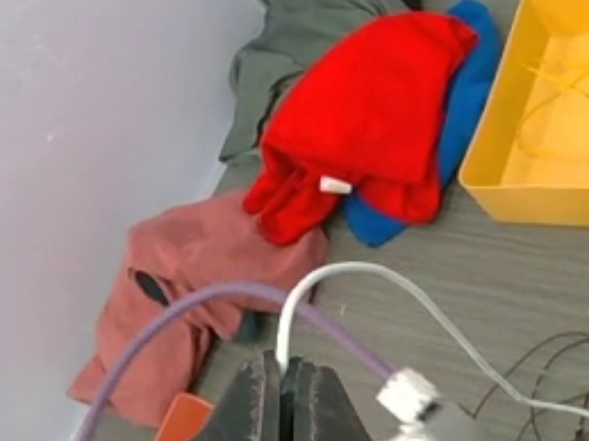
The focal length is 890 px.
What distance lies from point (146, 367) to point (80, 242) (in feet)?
0.622

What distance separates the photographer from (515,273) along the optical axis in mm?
692

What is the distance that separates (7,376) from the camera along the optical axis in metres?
0.903

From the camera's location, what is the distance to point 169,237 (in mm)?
807

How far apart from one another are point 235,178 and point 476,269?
332mm

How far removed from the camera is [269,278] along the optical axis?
30.96 inches

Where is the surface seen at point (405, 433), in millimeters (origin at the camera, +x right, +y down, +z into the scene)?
(42, 81, 335)

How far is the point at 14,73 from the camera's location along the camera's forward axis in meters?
0.869

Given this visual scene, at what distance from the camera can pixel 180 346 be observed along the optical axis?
0.817m

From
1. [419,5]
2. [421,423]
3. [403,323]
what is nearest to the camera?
[421,423]

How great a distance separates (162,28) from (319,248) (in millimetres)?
332

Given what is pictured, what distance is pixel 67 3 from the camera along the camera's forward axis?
0.899m

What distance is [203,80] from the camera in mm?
1030

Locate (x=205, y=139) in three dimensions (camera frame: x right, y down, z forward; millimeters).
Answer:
(-102, -93, 1043)

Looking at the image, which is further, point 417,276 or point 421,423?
point 417,276

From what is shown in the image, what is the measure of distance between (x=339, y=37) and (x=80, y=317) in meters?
0.399

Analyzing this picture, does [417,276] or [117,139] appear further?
[117,139]

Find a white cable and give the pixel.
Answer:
(490,373)
